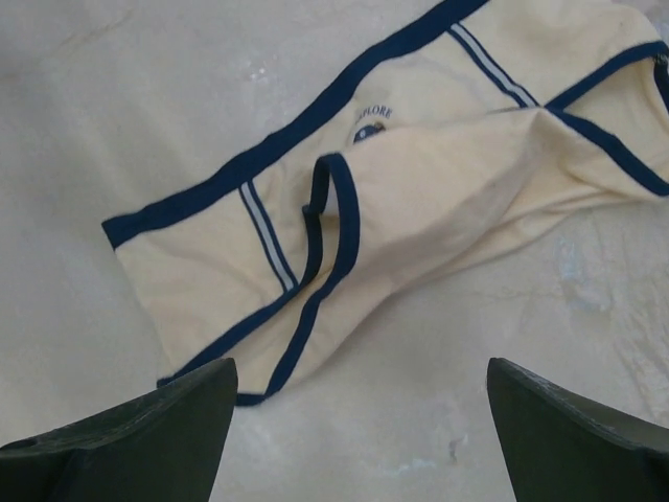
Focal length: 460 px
Input: Estimate how far from the lens the surface at column 29, row 379 is. Use centimeters. Use a full sentence.
Output: Judging by eye, the surface at column 29, row 379 is 24.5 cm from the camera.
Input: Can you tell how far the surface at column 558, row 157 is from the camera, in centimeters? Use a full sentence.
Output: The surface at column 558, row 157 sits 23.3 cm from the camera.
Input: What's the z-distance of the surface at column 88, row 273 from the camera, in centimeters? Use a full sentence.
Output: The camera is separated from the surface at column 88, row 273 by 24.5 cm.
